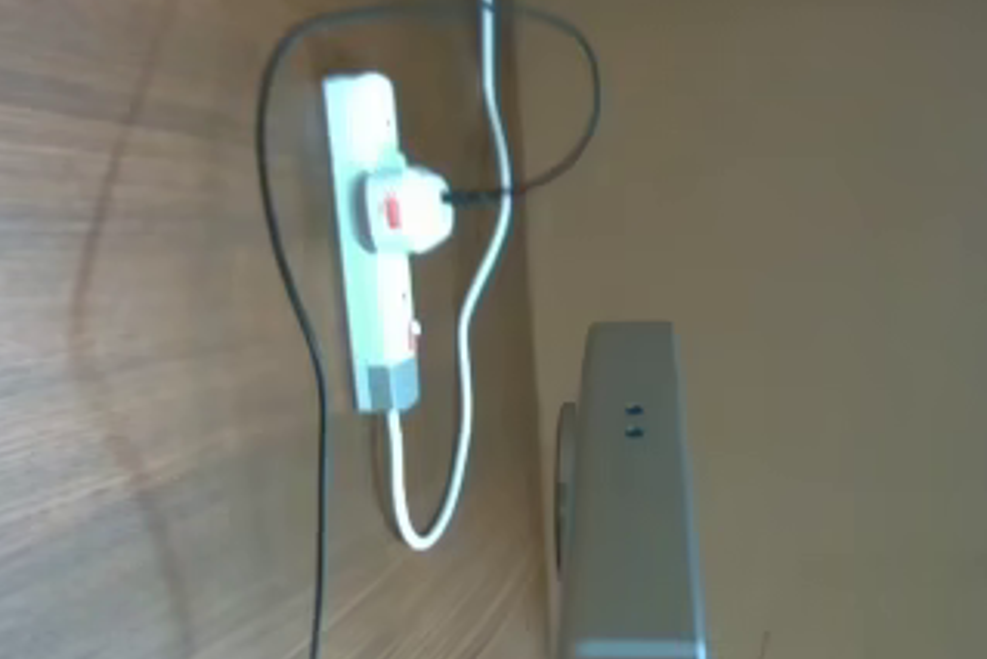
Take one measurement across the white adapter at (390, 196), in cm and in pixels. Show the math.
True size ~ 20.5 cm
Edges: (379, 74), (411, 404)
Size in pixels = sqrt((411 - 379)**2 + (404 - 74)**2) = 332 px
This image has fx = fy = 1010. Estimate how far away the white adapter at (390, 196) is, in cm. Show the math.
Distance = focal length * true size / size in pixels = 1010 * 20.5 / 332 = 62.4 cm
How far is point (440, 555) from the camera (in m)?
0.760
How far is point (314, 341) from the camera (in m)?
0.556
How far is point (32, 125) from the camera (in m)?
0.361
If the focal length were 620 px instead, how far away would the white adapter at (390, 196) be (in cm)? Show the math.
Distance = focal length * true size / size in pixels = 620 * 20.5 / 332 = 38.3 cm
